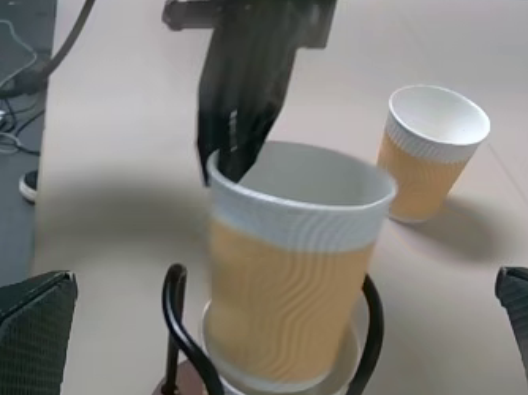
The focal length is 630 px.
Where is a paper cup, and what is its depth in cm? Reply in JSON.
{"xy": [424, 165], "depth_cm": 44.1}
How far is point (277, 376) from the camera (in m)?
0.248
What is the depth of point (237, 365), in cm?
25.2
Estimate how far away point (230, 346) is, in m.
0.250
